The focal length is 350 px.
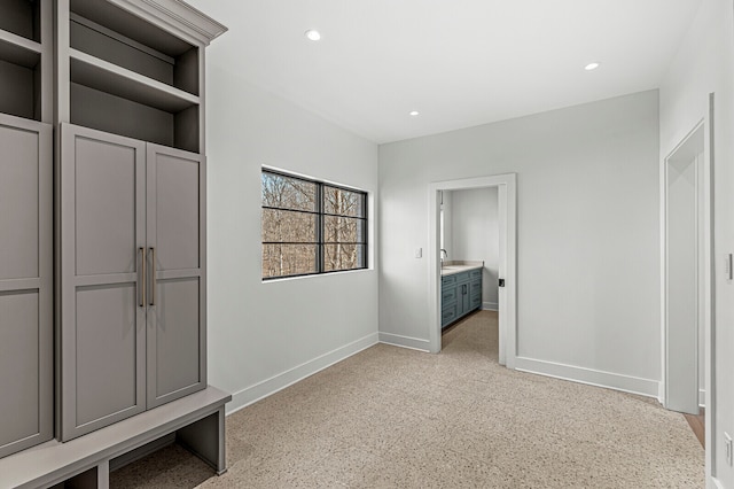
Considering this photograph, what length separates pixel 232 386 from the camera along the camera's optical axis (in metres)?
2.83

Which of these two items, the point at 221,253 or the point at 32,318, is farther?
the point at 221,253

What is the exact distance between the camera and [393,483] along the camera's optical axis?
6.44 feet

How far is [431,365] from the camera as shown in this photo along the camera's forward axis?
387 centimetres

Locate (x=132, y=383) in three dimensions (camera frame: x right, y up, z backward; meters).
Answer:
(-1.23, -0.73, -1.84)

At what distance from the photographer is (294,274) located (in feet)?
11.6

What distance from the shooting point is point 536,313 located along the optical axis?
3.68 m

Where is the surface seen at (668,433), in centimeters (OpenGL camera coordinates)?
(212, -133, -248)

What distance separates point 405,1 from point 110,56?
5.68 feet

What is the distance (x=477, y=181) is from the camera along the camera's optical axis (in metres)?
3.99

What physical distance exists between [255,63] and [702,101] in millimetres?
2877

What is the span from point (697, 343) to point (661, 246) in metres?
0.81

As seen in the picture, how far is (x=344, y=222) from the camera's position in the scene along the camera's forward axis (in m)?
4.33

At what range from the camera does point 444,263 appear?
22.9ft

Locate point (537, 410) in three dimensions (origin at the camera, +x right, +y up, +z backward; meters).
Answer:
(1.37, -1.33, -2.83)

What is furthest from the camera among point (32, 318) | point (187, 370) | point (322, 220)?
point (322, 220)

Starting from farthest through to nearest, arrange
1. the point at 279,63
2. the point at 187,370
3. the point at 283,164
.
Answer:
1. the point at 283,164
2. the point at 279,63
3. the point at 187,370

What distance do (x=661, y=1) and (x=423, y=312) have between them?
3.41 meters

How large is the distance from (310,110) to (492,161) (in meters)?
2.05

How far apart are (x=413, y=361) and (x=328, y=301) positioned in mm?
1190

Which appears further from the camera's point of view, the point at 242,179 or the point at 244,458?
the point at 242,179

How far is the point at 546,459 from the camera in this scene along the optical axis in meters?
2.18

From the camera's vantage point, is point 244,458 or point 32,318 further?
point 244,458
